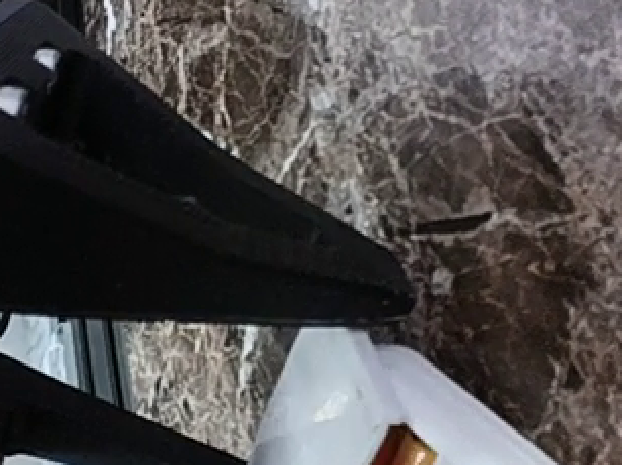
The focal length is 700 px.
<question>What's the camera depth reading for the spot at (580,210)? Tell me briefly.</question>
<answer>The camera depth at the spot at (580,210) is 0.091m.</answer>
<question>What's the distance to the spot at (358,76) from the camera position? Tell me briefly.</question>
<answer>The spot at (358,76) sits 0.135m from the camera.</answer>
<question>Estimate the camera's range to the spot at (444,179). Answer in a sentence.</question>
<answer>In camera coordinates, the spot at (444,179) has a depth of 0.113m.</answer>
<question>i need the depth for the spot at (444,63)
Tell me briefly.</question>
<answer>From the lens, the spot at (444,63) is about 0.115m away.</answer>
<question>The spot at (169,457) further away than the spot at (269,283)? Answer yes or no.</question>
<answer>yes</answer>
